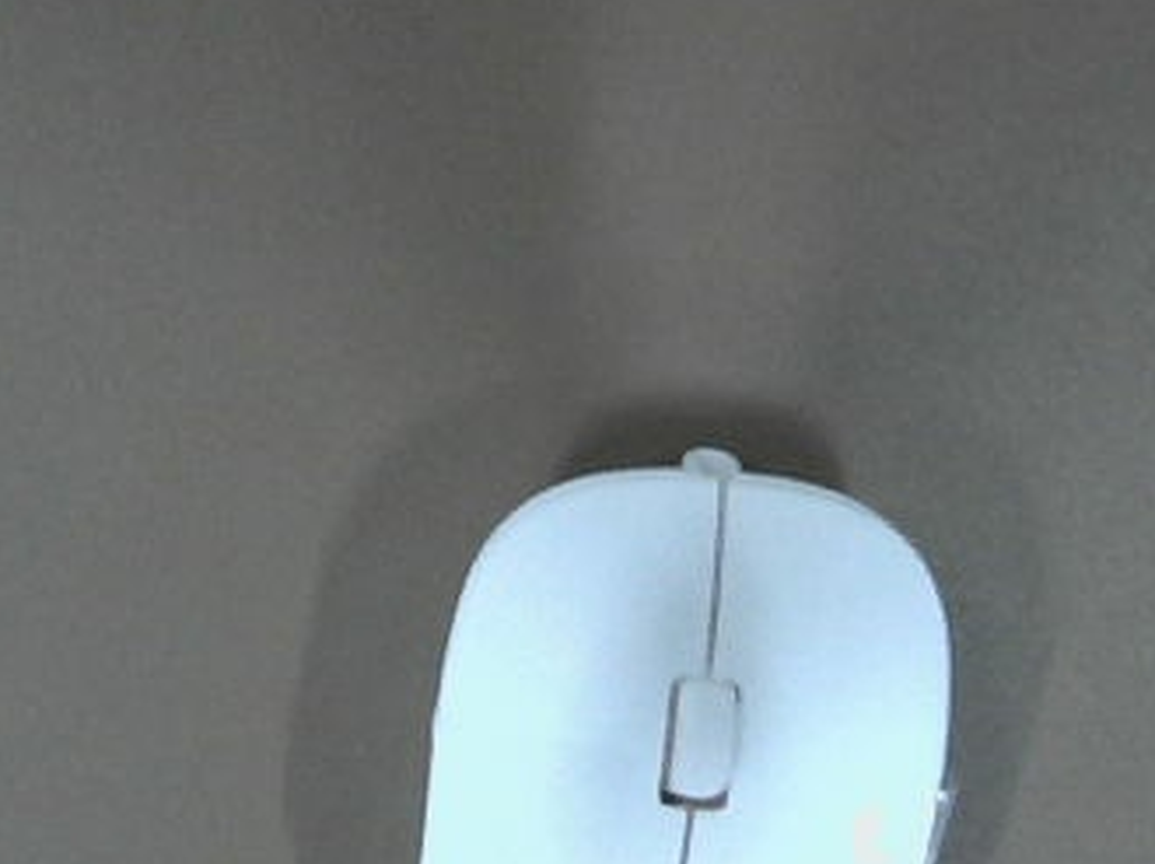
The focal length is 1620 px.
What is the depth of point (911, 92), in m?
0.163
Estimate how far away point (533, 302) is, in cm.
17.2
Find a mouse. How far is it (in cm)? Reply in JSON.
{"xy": [687, 774], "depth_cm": 17.4}
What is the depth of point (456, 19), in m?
0.157
